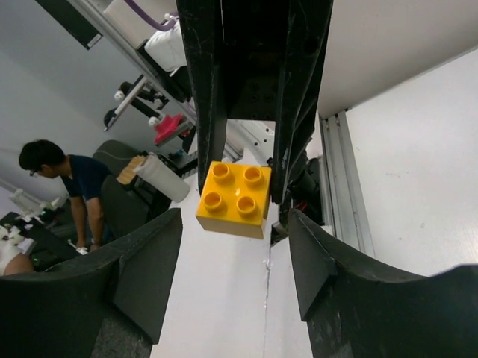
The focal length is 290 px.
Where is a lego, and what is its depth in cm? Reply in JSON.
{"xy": [233, 206], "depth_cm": 13.6}
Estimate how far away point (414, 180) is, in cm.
53.1
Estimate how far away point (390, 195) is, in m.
0.542
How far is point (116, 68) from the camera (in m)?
2.439
